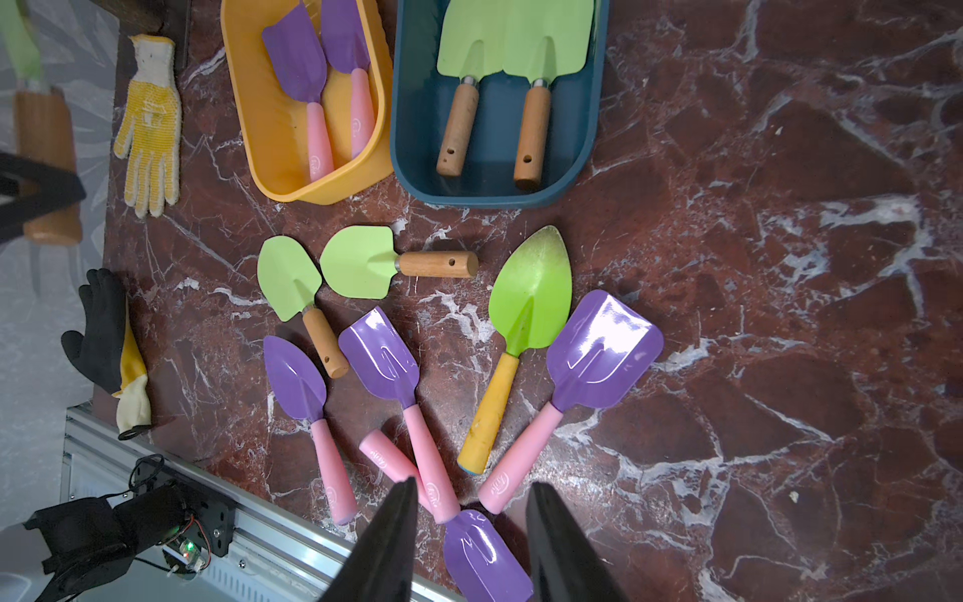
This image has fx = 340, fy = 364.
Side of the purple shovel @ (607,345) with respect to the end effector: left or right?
right

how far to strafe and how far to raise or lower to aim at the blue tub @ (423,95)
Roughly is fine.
left 5 centimetres, up 11 centimetres

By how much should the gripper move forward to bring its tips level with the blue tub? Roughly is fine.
about 30 centimetres

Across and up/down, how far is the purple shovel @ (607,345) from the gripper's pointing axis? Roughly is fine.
right 11 centimetres, down 7 centimetres

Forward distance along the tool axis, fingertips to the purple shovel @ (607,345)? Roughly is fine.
about 17 centimetres

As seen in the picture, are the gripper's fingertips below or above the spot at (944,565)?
above

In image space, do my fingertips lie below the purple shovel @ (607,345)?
yes

